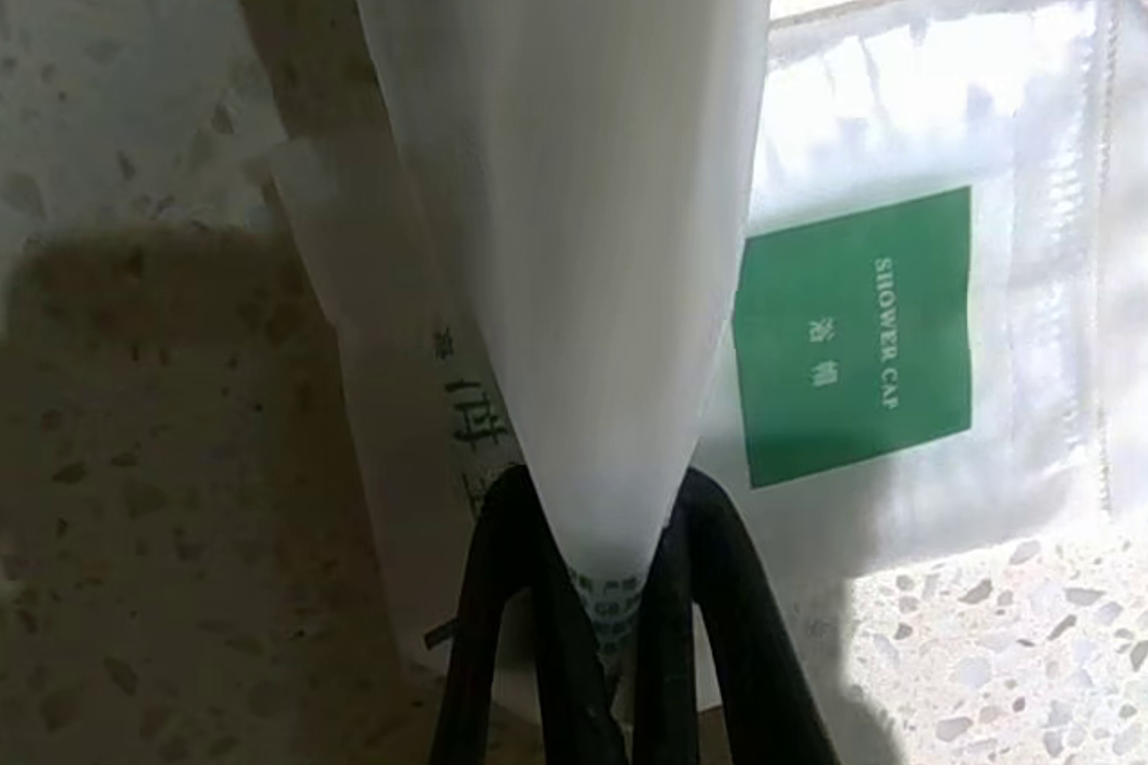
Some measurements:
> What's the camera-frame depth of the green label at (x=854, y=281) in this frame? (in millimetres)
137 millimetres.
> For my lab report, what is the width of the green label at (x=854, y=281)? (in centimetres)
I'd estimate 3 centimetres.
